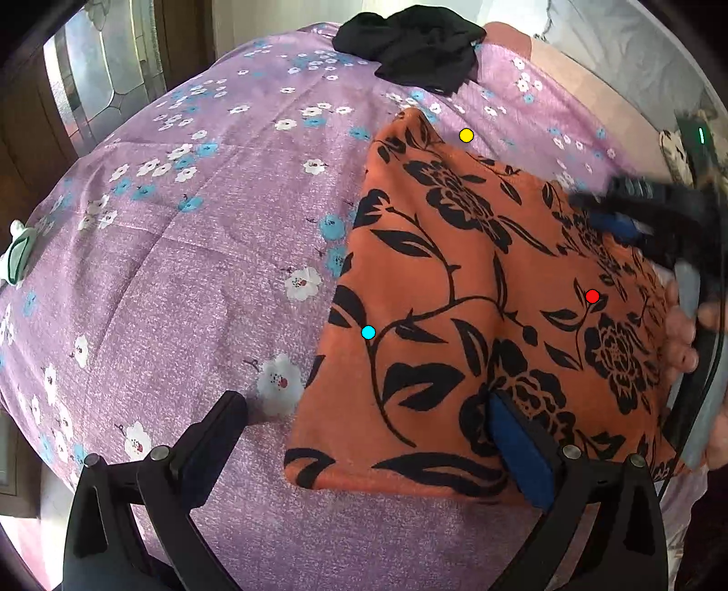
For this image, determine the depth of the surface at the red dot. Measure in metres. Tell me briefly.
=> About 0.146m from the camera.
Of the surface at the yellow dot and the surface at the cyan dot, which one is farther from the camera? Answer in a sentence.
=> The surface at the yellow dot sits farther back.
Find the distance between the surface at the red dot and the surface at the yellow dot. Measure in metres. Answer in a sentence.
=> It comes to 0.224m.
